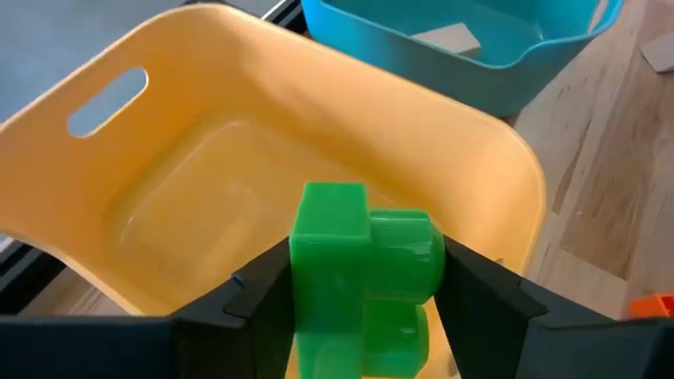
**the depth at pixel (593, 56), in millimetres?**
276

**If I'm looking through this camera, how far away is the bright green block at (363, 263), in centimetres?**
8.1

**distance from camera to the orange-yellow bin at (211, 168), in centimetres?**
22.2

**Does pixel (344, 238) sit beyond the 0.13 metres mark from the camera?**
No

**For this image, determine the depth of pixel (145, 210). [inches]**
8.1

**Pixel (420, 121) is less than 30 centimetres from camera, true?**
Yes

